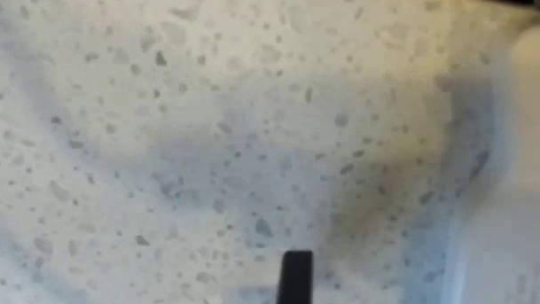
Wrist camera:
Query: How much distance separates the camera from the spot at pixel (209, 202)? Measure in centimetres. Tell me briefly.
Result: In this image, the depth of the spot at pixel (209, 202) is roughly 16 centimetres.
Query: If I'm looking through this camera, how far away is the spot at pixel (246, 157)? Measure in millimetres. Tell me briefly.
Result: Relative to the camera, the spot at pixel (246, 157) sits at a depth of 160 millimetres.
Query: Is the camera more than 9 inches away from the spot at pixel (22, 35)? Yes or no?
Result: No.
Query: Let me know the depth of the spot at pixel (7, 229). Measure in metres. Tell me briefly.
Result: The distance from the camera to the spot at pixel (7, 229) is 0.17 metres.
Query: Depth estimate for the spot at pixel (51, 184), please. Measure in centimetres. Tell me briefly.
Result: Seen from the camera, the spot at pixel (51, 184) lies at a depth of 16 centimetres.
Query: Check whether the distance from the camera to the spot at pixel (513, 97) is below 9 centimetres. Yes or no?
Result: No.
